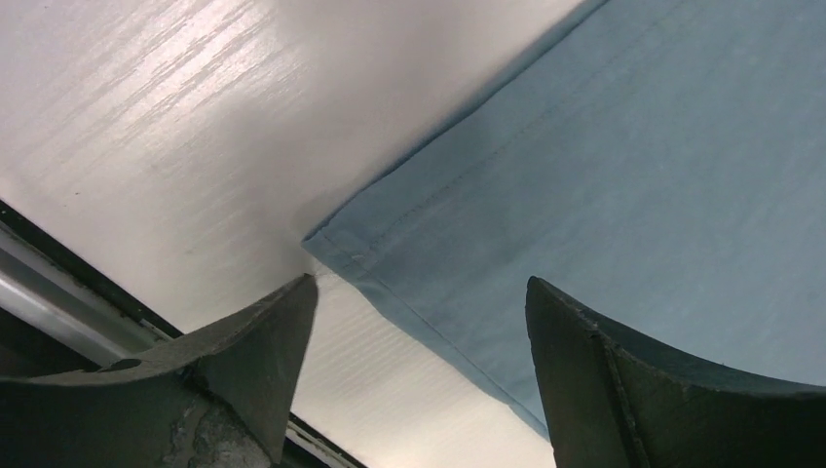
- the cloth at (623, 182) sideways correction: Right: 0.079 metres
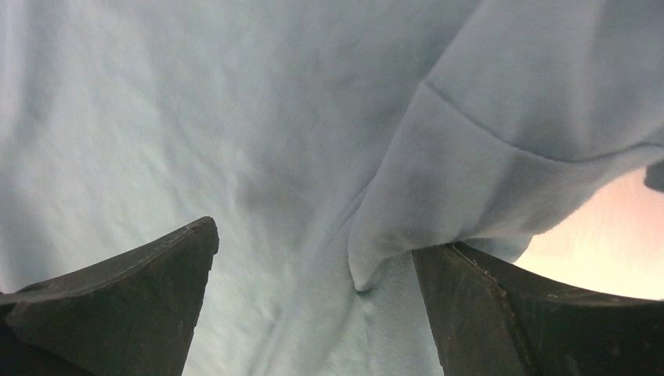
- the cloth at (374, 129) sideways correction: Right: 0.025 metres
